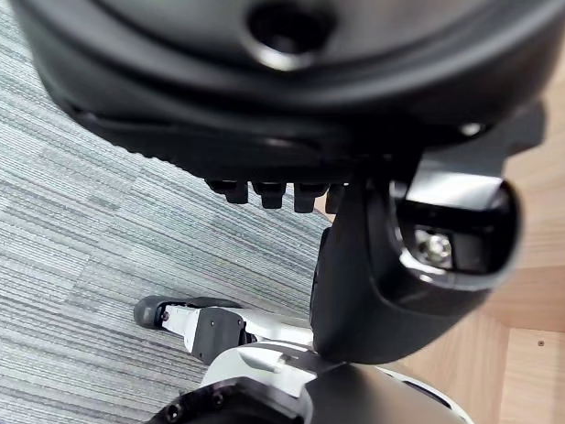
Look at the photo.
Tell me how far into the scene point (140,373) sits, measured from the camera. 18.4 in
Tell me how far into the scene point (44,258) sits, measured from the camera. 17.7 in
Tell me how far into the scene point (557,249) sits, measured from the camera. 13.3 in
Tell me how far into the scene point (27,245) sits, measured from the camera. 17.5 in
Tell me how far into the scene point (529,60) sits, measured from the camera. 1.5 in
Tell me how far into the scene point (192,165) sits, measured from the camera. 2.5 in
